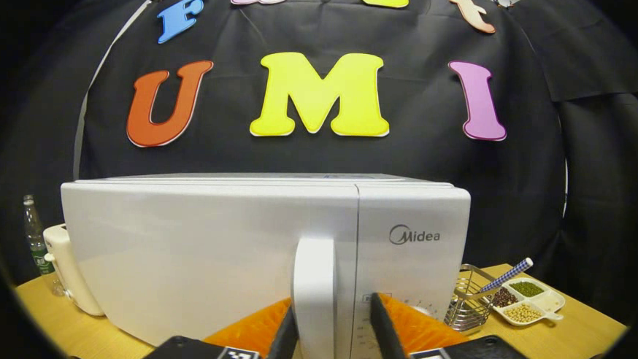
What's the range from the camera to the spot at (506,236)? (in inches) 19.2
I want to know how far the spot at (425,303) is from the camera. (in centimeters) 12.1
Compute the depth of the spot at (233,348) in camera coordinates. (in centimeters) 6.6
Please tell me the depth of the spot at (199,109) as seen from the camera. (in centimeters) 54.4
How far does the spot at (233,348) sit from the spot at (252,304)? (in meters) 0.061
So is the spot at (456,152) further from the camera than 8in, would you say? yes
